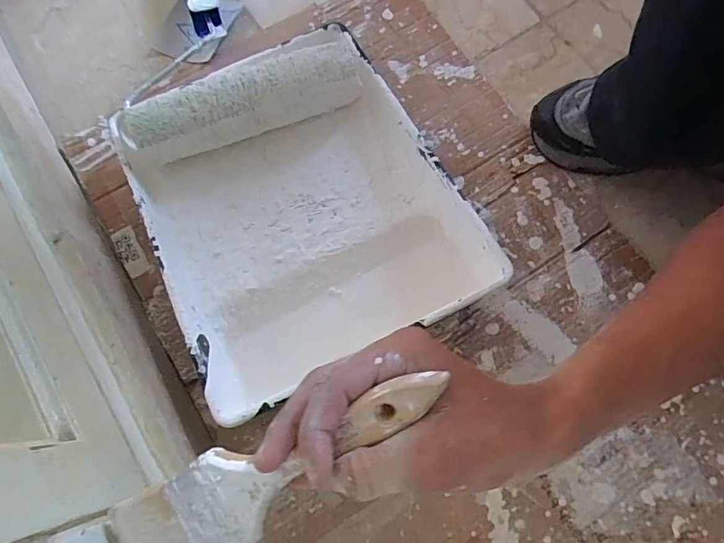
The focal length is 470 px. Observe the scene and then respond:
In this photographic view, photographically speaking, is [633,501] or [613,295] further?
[613,295]

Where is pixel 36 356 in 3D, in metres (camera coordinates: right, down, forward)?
(-0.212, 0.056, 0.303)

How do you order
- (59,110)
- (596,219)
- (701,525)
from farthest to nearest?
(59,110) → (596,219) → (701,525)

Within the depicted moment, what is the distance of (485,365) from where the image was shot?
1.497ft

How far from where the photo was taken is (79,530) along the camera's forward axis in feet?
0.777

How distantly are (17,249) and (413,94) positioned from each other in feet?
1.387

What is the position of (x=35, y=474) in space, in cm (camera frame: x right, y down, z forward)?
(-16.4, 10.2, 23.4)

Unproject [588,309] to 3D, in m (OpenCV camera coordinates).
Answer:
(0.228, 0.038, 0.468)

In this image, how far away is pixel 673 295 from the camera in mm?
270

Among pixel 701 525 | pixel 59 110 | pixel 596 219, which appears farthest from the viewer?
pixel 59 110

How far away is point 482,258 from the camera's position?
16.95 inches

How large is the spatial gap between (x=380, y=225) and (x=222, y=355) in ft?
0.661

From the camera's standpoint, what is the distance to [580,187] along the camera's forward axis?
51.5 centimetres

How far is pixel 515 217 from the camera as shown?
1.642 ft

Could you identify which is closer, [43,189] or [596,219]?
[43,189]

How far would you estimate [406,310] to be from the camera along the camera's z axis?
479mm

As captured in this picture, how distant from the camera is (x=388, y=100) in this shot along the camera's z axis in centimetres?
47.8

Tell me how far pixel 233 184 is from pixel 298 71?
132mm

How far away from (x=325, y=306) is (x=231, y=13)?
1.302 feet

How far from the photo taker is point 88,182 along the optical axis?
20.56 inches

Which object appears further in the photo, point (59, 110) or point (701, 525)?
point (59, 110)

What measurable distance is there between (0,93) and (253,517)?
1.640 feet

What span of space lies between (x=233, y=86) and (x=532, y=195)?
33.1cm
